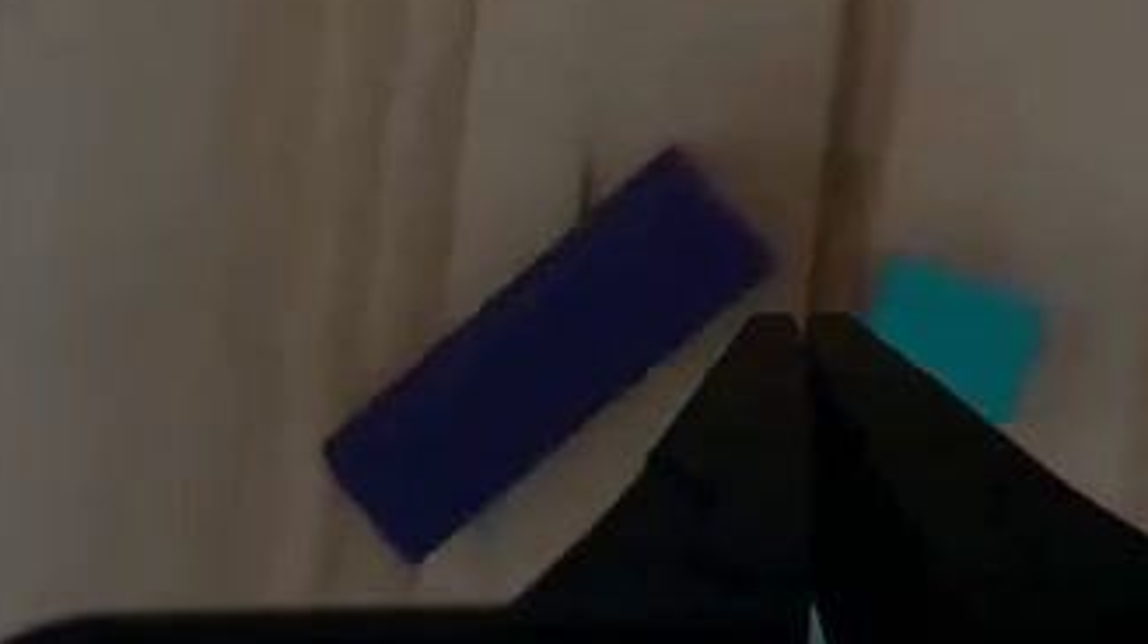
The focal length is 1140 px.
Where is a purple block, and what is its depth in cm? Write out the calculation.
Position in the image: (547, 351)
Opposite edges: (361, 508), (727, 203)
Apparent size = √((727 − 361)² + (508 − 203)²) = 476 px
Actual size ≈ 7.4 cm
Depth = focal length × actual size / apparent size = 1140 × 7.4 / 476 = 17.7 cm
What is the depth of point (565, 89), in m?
0.18
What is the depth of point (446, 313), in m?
0.19
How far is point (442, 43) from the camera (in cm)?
18.7
